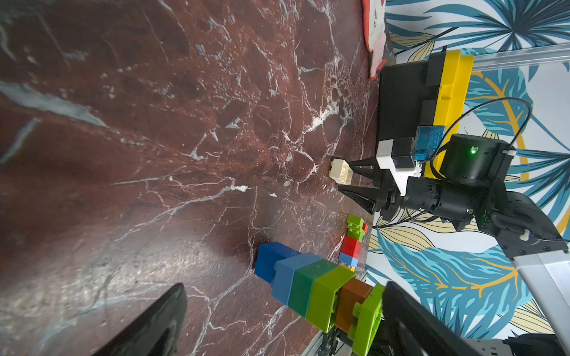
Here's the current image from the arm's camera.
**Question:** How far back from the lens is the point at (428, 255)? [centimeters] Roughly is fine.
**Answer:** Approx. 69 cm.

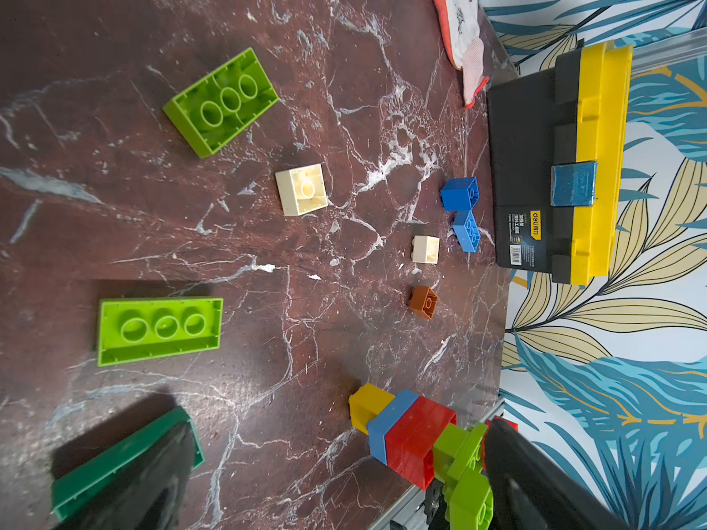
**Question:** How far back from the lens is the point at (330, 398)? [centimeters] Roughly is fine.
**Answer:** Approx. 30 cm.

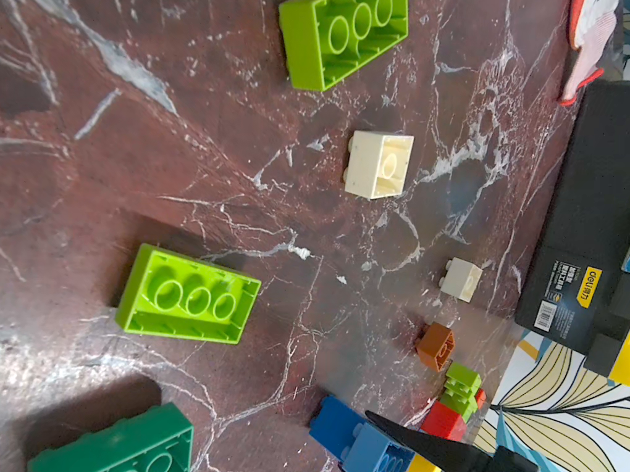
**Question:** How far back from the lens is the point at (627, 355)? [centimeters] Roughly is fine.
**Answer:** Approx. 59 cm.

